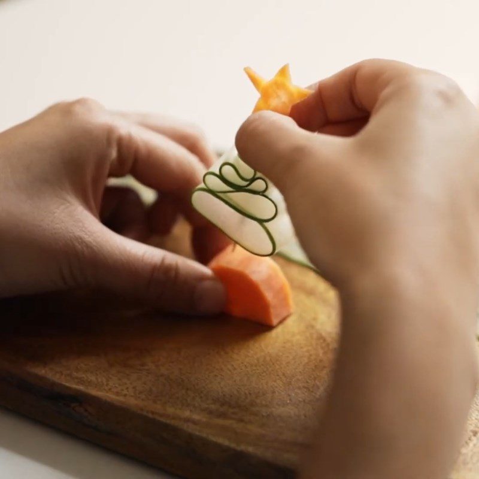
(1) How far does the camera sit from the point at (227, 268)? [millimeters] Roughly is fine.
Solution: 498
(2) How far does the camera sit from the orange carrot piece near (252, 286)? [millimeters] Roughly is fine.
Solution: 490
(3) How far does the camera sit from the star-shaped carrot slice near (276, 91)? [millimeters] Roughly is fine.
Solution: 456
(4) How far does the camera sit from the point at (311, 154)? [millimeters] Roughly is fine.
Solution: 388
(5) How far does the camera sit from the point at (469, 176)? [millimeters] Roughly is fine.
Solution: 382
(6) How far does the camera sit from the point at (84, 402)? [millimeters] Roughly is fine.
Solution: 445
